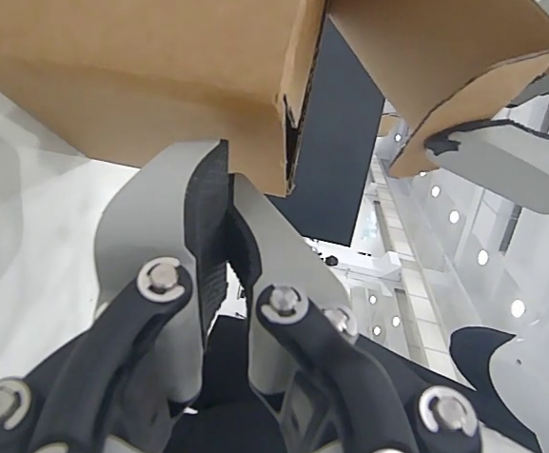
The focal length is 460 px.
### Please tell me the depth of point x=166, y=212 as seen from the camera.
Maybe 92 mm.

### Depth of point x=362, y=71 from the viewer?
It's 1094 mm away.

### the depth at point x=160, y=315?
Approximately 77 mm.

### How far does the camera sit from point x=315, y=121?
About 1145 mm from the camera.

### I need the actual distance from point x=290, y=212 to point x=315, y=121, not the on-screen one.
About 254 mm.

